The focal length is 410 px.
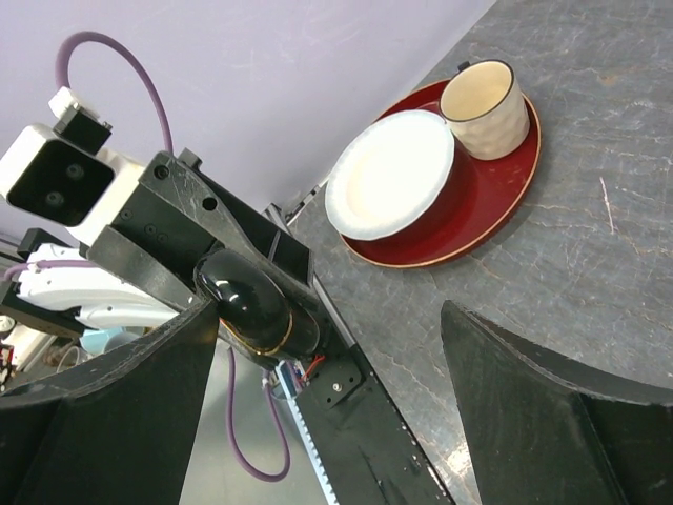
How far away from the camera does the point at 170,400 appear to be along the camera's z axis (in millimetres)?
106

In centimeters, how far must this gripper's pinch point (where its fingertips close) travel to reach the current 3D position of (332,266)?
47.3

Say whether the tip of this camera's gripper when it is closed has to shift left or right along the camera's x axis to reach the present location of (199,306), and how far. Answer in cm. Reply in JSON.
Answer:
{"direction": "left", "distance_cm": 4.3}

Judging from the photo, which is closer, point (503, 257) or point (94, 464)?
point (94, 464)

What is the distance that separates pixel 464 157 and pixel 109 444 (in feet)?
1.757

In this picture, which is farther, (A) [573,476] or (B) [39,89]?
(B) [39,89]

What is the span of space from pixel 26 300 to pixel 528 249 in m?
0.542

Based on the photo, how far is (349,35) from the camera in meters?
0.661

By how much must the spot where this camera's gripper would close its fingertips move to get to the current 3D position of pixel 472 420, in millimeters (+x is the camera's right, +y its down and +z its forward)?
(42, 27, -32)

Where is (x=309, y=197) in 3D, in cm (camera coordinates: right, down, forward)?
(-4.6, -10.4, 76.1)

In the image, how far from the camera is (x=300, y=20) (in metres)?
0.616

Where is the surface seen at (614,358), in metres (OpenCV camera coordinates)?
(0.249, 0.093, 0.361)

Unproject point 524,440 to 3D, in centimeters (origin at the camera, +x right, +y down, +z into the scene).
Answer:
(4.0, 4.0, 8.6)

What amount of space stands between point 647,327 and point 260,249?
348 mm

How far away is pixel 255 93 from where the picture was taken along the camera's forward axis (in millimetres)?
654

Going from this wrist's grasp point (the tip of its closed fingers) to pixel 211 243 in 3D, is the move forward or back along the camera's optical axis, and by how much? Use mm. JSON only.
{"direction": "forward", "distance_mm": 84}

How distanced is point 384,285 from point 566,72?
0.357m

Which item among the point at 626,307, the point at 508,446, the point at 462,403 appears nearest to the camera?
the point at 508,446

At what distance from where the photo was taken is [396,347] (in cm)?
49.8

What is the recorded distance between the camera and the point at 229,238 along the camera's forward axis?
198 mm

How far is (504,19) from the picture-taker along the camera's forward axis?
2.037 ft

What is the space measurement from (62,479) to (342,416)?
468 mm

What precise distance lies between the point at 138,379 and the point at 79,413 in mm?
20

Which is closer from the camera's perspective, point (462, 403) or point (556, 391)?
point (556, 391)

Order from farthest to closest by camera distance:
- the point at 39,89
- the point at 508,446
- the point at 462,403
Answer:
1. the point at 39,89
2. the point at 462,403
3. the point at 508,446

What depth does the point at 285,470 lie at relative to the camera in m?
0.491

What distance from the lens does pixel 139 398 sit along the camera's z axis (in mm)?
89
